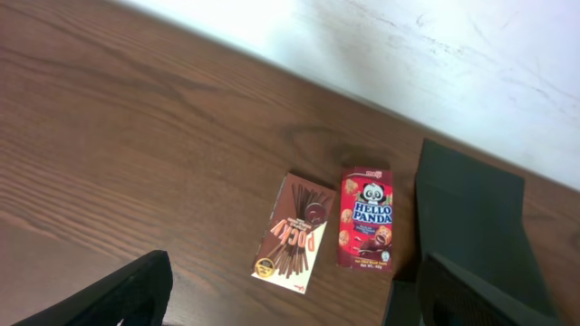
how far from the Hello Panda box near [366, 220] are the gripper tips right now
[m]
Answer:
0.337
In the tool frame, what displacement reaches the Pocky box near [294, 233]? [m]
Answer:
right 0.003, down 0.193, forward 0.251
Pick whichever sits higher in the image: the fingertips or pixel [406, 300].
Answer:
the fingertips
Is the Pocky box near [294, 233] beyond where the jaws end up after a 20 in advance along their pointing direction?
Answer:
no
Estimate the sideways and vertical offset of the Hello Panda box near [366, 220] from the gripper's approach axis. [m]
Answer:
right 0.104, down 0.181
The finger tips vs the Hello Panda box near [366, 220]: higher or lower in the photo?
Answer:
lower
